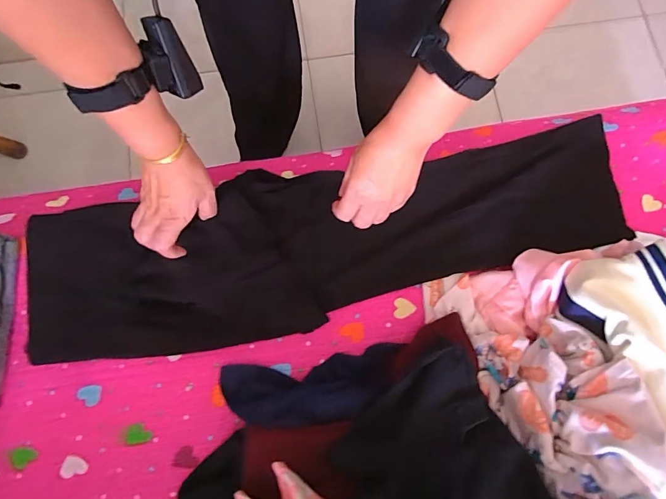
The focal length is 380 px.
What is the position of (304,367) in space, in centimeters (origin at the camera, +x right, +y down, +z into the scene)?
(-3.8, 16.9, 54.8)

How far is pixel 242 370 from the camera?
0.560m

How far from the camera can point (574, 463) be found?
1.269 feet

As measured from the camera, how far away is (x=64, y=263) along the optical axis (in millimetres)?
552

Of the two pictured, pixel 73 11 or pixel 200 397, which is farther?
pixel 200 397

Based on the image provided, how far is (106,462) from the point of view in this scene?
55.0cm

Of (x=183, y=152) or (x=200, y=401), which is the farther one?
(x=200, y=401)

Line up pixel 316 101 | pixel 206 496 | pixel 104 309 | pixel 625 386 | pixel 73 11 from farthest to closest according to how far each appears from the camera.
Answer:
1. pixel 316 101
2. pixel 104 309
3. pixel 206 496
4. pixel 625 386
5. pixel 73 11

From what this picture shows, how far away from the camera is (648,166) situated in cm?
55.8

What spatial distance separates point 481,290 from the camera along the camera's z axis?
0.528 meters

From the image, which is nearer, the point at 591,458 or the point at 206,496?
the point at 591,458

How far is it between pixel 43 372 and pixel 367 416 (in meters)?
0.469

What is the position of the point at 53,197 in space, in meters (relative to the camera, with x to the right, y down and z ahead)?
(-0.457, -0.087, 0.672)

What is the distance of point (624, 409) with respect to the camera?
36.3cm

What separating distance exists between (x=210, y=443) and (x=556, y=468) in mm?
443

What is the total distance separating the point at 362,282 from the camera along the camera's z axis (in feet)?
1.758

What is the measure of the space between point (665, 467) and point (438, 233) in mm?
354

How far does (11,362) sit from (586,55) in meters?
1.581

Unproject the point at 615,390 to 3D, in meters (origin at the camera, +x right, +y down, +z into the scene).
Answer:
(0.302, 0.151, 0.376)

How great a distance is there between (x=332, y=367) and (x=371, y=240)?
0.188 m

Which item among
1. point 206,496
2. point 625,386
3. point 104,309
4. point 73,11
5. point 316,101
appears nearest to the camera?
point 73,11

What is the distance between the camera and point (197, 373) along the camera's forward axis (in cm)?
55.8

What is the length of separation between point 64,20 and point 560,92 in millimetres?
1291
